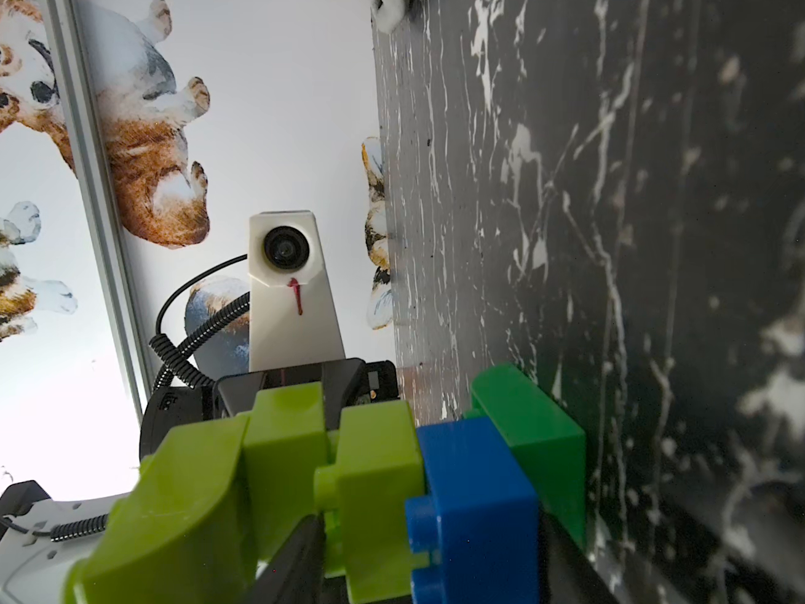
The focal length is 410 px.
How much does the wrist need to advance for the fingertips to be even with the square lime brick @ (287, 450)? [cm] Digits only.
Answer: 0.8
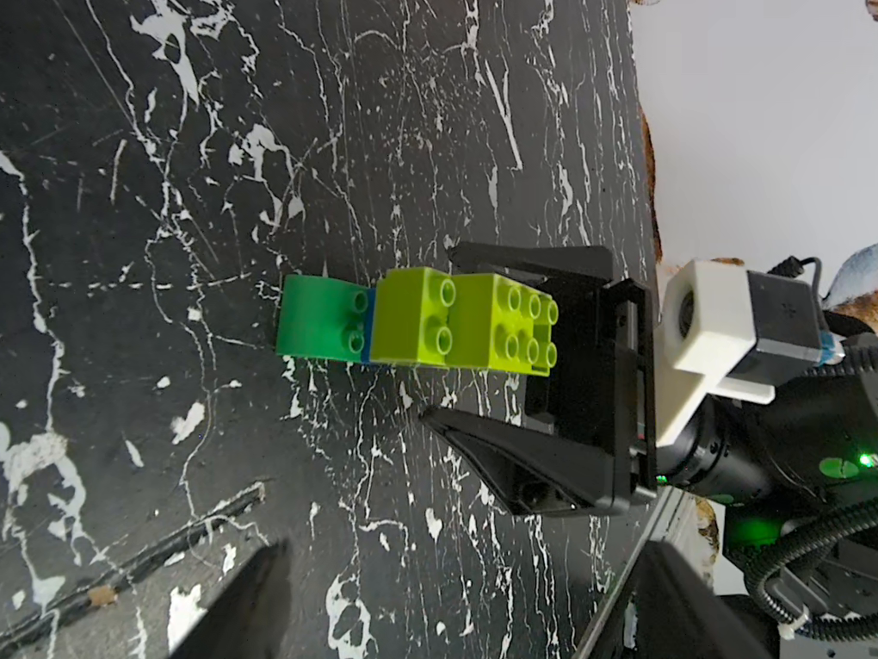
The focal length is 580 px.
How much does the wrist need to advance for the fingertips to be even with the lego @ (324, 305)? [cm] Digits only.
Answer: 14.4
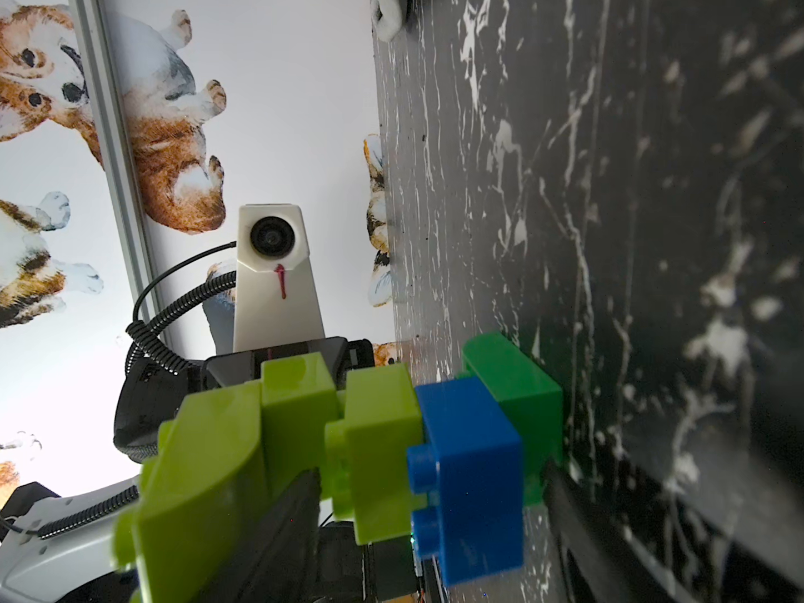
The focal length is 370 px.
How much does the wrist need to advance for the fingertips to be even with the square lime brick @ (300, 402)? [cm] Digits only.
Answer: 1.0
